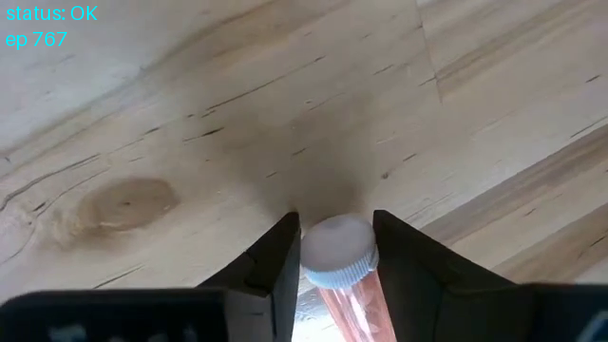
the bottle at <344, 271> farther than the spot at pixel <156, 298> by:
2in.
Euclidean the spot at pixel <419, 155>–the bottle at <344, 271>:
2in.
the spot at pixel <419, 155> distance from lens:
4in.
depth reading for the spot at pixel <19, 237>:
3in.
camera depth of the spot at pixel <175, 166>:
4in.
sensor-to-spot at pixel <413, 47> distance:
4in.
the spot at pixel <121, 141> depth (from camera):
3in.
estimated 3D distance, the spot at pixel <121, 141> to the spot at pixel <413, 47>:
4in.
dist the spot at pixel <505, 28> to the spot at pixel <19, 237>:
7in.
